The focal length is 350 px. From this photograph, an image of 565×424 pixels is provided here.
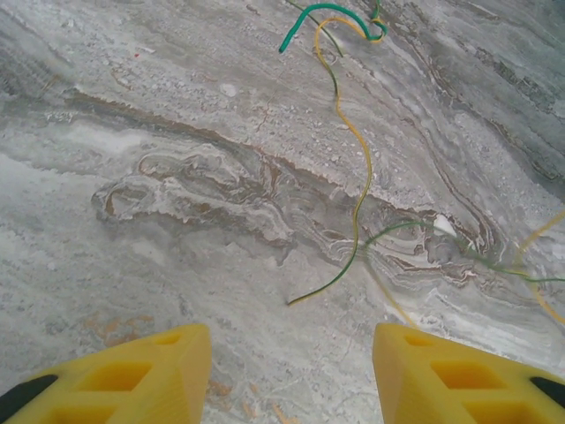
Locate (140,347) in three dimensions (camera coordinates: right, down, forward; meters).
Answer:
(-0.032, 0.030, 0.076)

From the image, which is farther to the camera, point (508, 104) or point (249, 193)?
point (508, 104)

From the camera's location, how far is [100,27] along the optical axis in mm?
202

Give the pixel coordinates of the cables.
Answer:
(365, 190)

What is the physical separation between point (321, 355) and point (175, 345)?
0.123 meters

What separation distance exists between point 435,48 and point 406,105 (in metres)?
0.102

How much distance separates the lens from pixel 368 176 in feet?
0.793

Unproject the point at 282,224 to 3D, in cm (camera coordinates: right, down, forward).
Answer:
(-0.2, 0.7, 20.2)

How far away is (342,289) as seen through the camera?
20.1 centimetres

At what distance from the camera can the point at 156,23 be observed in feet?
0.719

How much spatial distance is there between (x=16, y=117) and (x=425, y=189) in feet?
0.834

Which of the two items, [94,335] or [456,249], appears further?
[456,249]

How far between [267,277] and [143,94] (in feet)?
0.411

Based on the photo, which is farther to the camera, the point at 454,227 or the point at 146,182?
the point at 454,227

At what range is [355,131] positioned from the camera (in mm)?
253

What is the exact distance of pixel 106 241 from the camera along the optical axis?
162 millimetres

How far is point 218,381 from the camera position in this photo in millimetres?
159

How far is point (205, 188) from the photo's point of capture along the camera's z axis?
0.191 metres
